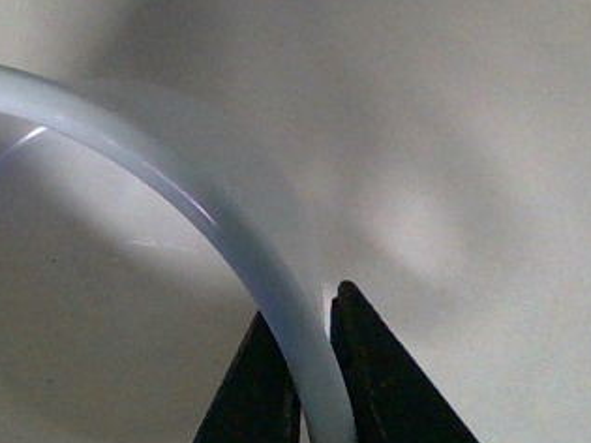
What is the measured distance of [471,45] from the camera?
0.198m

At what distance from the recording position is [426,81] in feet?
0.652

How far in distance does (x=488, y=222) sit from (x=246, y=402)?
0.138m

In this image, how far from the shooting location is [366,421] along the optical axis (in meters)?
0.076

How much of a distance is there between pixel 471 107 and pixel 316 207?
4.9cm

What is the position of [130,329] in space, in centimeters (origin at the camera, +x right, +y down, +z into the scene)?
(-4.1, 2.6, 18.6)

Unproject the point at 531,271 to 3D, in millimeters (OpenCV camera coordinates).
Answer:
(62, 13, 202)

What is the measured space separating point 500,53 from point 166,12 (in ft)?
0.296

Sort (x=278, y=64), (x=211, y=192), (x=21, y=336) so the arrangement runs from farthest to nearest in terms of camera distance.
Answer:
(x=278, y=64)
(x=21, y=336)
(x=211, y=192)

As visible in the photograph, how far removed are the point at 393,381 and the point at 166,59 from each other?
0.139 metres

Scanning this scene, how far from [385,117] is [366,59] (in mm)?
16

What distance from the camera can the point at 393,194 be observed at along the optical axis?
0.200m

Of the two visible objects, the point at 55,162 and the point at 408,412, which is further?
the point at 55,162

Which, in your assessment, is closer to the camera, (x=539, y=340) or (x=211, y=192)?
(x=211, y=192)

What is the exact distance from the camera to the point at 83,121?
70mm

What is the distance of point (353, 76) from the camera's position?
19.8 cm

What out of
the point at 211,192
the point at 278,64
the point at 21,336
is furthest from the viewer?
the point at 278,64

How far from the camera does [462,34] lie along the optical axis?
198mm

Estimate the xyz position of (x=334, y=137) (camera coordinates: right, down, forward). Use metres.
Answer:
(0.010, -0.022, 0.199)

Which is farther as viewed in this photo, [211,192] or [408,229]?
[408,229]

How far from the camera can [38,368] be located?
17.5 centimetres

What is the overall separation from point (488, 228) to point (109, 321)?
0.329ft

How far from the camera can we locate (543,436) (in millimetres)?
204
